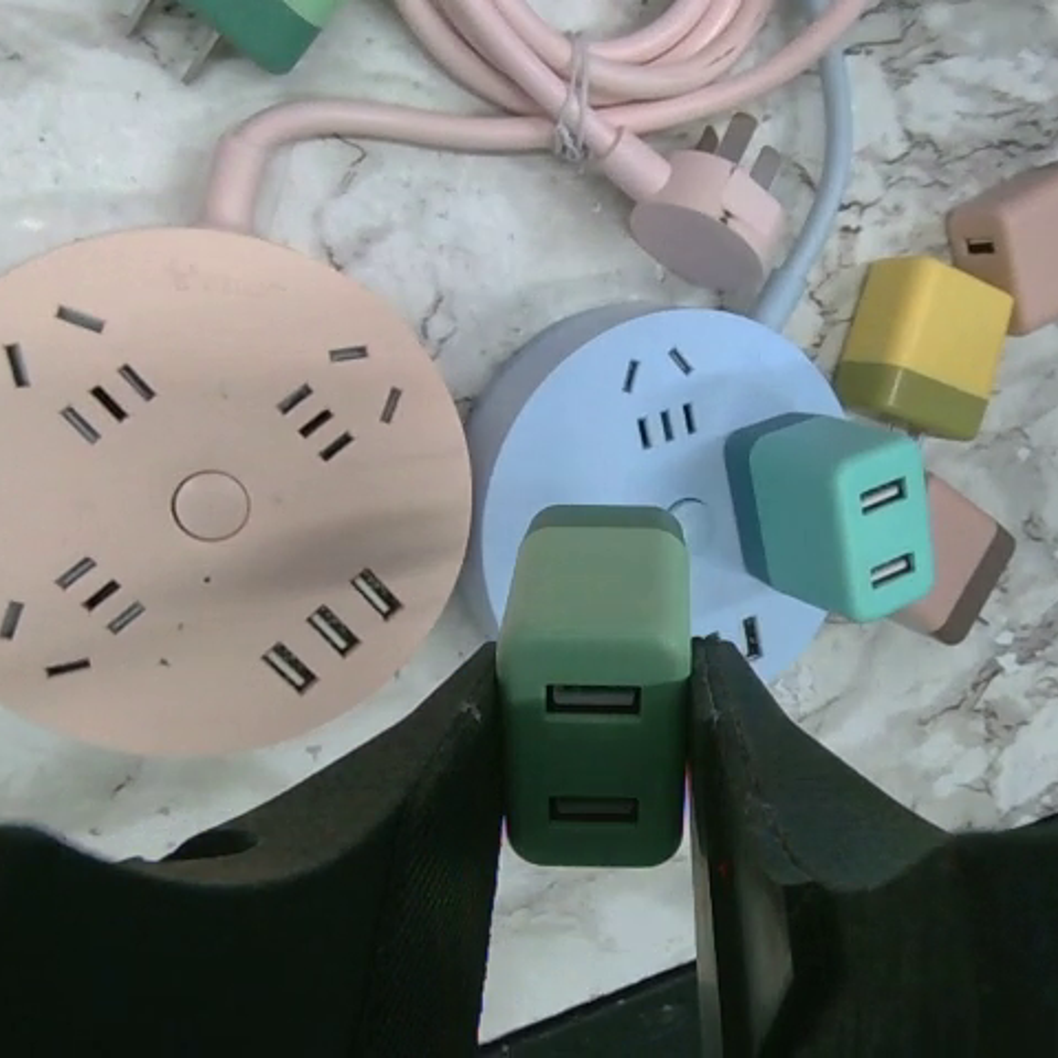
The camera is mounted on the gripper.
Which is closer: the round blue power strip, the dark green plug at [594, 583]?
dark green plug
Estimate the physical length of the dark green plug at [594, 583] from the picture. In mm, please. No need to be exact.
55
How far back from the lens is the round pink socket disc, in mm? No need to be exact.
188
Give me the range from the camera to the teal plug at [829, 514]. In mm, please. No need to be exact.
206
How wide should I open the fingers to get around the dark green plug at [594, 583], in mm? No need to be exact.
24
